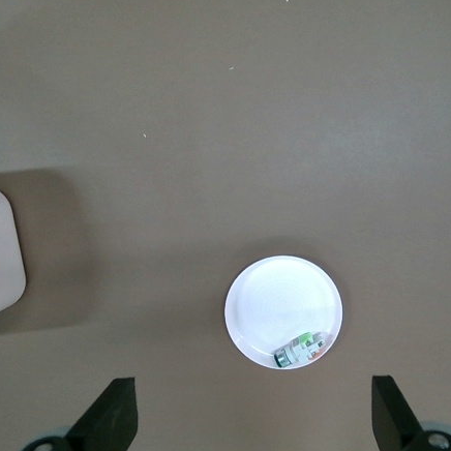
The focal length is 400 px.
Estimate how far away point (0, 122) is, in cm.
61.6
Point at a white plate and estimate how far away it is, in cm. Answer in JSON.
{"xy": [281, 298], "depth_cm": 64.0}
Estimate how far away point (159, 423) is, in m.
0.675
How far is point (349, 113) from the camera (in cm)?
60.5
